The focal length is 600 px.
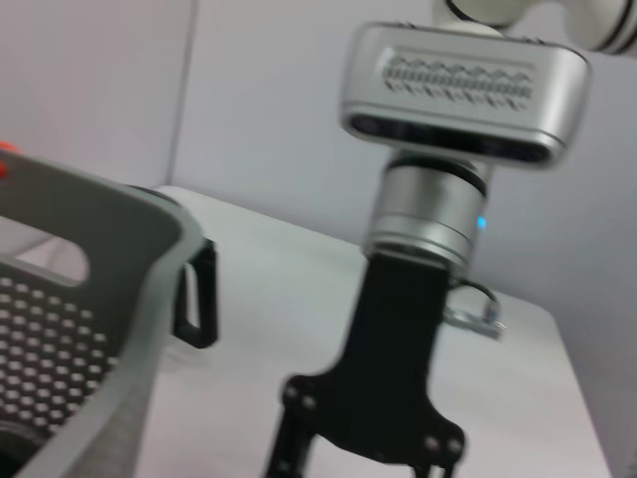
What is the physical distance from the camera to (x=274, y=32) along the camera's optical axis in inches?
32.60

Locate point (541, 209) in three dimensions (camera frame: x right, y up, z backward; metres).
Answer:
(0.321, 0.047, -0.853)

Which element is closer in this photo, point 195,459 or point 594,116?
point 195,459

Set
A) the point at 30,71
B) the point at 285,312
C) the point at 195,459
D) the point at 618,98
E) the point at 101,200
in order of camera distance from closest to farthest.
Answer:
the point at 101,200 → the point at 195,459 → the point at 30,71 → the point at 285,312 → the point at 618,98

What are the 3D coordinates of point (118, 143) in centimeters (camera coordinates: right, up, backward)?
(-23.8, 12.2, -75.2)

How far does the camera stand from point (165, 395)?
477 mm

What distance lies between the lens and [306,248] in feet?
2.728

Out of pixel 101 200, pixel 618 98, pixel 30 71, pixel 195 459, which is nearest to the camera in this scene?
pixel 101 200

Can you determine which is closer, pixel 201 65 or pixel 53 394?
pixel 53 394

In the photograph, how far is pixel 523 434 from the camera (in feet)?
1.844

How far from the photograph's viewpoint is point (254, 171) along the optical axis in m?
0.904

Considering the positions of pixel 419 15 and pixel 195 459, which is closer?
pixel 195 459

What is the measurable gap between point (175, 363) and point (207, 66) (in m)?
0.492

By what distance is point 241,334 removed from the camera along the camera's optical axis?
1.927ft

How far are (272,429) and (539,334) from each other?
0.449 metres

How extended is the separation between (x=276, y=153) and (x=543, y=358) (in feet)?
1.490

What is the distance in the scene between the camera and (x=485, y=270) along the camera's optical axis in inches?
35.33

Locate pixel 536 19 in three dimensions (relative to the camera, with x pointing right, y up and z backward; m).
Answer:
(0.285, 0.284, -0.777)

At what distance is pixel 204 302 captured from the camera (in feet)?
1.624

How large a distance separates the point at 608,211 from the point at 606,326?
176mm

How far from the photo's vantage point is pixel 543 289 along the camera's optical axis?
893 mm

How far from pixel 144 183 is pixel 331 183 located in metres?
0.266

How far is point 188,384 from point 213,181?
18.75 inches
